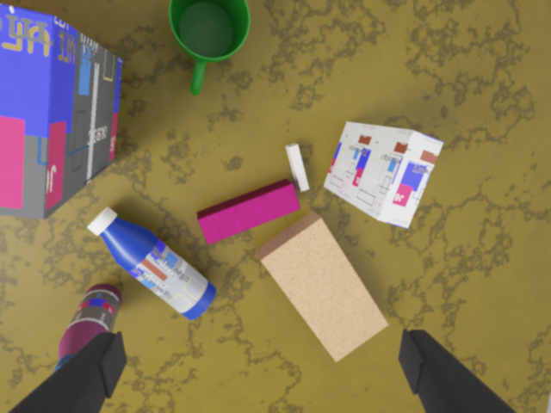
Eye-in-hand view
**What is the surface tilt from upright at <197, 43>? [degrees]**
90

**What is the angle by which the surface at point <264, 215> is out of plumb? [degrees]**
90

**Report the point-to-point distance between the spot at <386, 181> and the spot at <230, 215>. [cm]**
17.9

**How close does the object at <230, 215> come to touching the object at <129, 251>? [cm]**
3.5

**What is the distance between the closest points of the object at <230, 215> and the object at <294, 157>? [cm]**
0.9

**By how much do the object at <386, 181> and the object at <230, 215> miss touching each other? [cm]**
4.3

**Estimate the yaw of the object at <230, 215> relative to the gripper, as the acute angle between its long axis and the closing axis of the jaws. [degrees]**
18

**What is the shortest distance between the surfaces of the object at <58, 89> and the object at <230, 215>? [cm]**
10.7

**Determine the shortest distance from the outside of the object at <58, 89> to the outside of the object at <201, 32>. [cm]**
5.7

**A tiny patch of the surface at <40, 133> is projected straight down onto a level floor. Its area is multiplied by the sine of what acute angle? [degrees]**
90

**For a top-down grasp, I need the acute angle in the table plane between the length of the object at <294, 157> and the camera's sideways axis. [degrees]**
74

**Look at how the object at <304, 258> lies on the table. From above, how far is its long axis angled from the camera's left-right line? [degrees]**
57

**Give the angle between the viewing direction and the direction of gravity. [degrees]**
20

